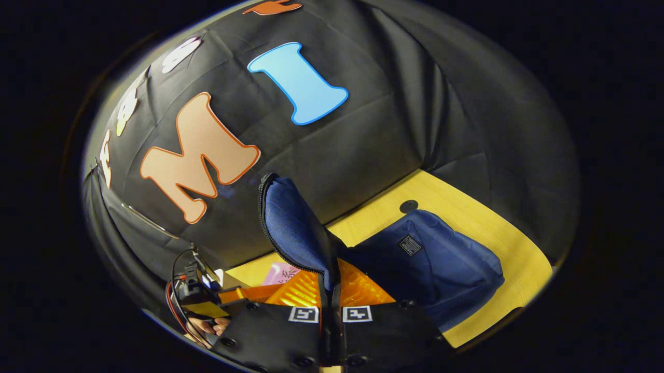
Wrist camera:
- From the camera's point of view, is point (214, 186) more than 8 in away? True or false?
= True
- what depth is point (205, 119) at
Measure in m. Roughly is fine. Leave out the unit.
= 0.30
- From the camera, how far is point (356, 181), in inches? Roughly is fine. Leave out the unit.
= 19
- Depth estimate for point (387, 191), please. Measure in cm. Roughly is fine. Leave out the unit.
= 54
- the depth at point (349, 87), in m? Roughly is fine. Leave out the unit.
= 0.35
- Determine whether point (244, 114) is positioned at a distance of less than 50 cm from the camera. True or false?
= True
